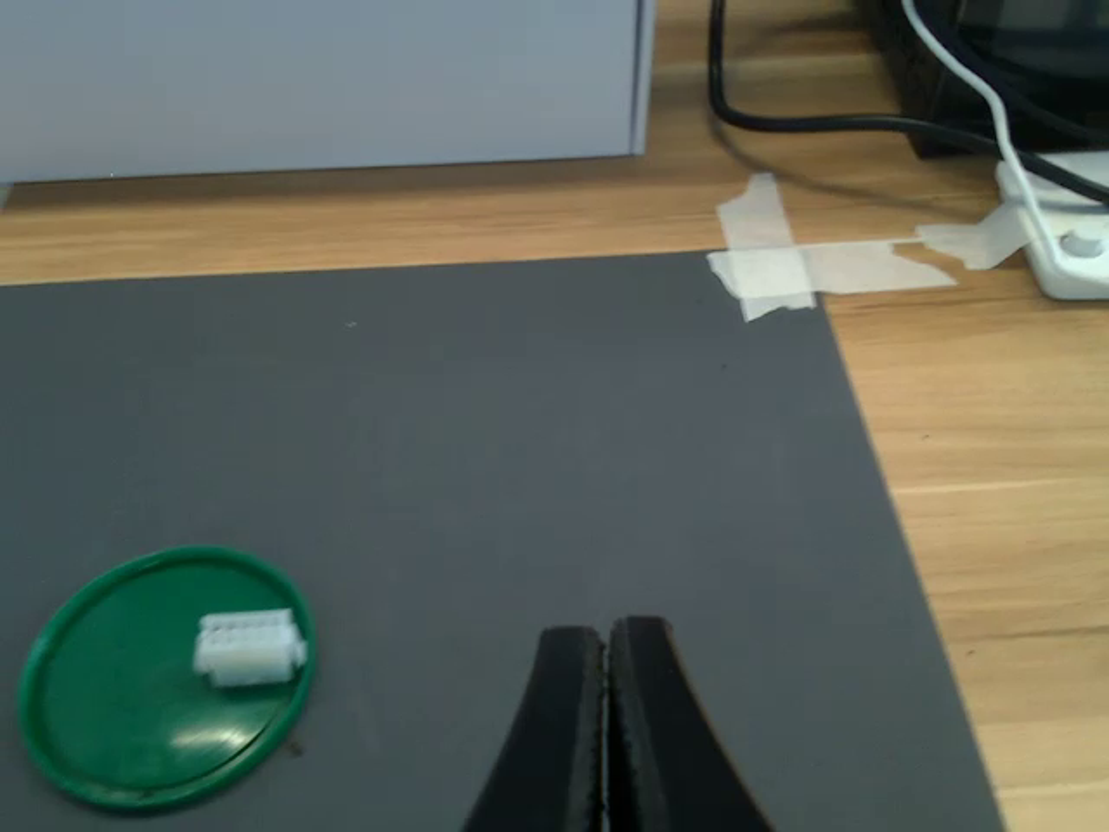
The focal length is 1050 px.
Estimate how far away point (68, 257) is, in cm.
47.0
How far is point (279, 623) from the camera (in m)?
0.332
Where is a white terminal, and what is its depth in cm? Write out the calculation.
Position in the image: (245, 649)
Edge pixels: (195, 652), (306, 644)
Apparent span = sqrt((306 - 195)^2 + (652 - 644)^2) = 111 px
Physical span: about 3.3 cm
Distance = focal length * physical span / apparent span = 1050 * 3.3 / 111 = 31.2 cm
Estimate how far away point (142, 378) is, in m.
0.421
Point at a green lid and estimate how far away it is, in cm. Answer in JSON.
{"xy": [129, 732], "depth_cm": 32.1}
